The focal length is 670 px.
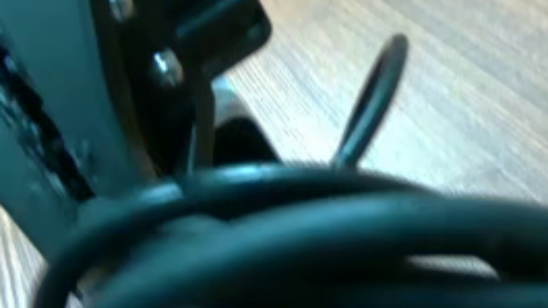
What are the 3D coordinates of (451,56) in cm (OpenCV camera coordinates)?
(10.4, -5.7, 38.2)

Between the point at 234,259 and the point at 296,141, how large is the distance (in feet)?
0.956

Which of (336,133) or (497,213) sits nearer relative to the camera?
(497,213)

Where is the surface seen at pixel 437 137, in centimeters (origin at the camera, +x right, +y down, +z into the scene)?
(8.4, -0.9, 33.7)

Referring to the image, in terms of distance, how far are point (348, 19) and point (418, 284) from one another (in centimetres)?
37.8

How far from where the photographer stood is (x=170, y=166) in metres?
0.141

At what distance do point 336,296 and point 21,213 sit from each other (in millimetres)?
63

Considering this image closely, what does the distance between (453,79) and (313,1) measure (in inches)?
4.85

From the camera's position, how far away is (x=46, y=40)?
0.108 meters

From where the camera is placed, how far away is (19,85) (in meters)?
0.113

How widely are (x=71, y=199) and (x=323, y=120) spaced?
0.259 meters

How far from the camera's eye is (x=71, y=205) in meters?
0.106

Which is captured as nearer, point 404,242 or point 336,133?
point 404,242

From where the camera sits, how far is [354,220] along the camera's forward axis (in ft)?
0.185

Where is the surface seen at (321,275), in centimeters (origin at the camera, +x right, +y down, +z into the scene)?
(0.4, 1.1, 5.9)

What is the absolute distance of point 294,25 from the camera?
16.75 inches

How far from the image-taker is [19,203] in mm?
105

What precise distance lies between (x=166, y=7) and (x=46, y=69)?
54mm

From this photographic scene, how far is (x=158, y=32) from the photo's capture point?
0.474 ft

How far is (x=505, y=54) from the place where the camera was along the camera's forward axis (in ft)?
1.232
